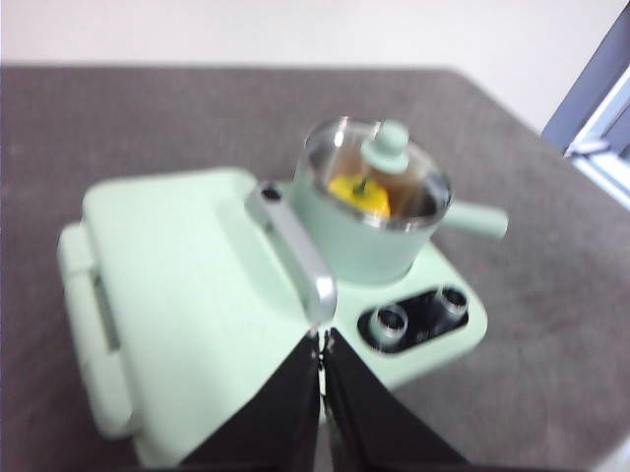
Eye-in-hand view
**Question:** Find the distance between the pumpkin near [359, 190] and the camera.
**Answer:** 442 millimetres

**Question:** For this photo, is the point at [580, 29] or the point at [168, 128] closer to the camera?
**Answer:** The point at [168, 128]

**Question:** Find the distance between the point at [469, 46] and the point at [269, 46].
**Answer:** 559 millimetres

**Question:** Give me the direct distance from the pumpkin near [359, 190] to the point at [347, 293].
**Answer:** 103 millimetres

